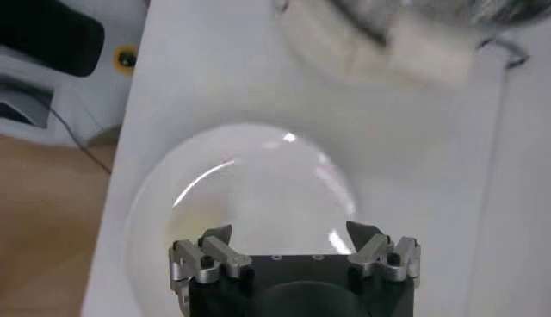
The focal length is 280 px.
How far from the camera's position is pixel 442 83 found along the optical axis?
24.7 centimetres

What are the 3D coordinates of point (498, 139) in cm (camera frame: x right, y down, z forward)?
(38.8, -4.3, 49.5)

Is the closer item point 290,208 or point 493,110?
point 290,208

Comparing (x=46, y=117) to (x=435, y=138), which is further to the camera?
(x=46, y=117)

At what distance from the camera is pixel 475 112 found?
486mm

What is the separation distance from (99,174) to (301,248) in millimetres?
929

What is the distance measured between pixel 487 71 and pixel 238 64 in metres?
0.43

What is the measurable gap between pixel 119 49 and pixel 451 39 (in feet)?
2.86

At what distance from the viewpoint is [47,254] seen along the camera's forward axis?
99.7 centimetres

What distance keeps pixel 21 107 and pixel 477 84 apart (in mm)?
1106

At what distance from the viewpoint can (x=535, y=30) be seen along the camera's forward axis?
0.51m

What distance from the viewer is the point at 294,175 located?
0.41 metres

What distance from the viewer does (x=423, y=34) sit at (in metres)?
0.23

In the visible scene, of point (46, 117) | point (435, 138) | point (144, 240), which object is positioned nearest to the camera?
point (144, 240)

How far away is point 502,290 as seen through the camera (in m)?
0.50

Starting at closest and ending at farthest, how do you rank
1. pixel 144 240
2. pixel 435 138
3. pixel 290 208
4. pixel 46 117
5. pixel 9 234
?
pixel 144 240 → pixel 290 208 → pixel 435 138 → pixel 46 117 → pixel 9 234

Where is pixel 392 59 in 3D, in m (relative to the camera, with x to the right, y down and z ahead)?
(0.096, -0.087, 0.236)

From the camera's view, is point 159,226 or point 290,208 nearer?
point 159,226

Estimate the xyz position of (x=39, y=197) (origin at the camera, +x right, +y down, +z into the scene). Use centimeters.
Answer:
(-84.2, 11.9, 98.9)

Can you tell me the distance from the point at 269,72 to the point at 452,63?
0.776ft

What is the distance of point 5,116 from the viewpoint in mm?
791

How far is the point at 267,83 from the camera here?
0.41 metres

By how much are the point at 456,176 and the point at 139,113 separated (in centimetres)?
50.5
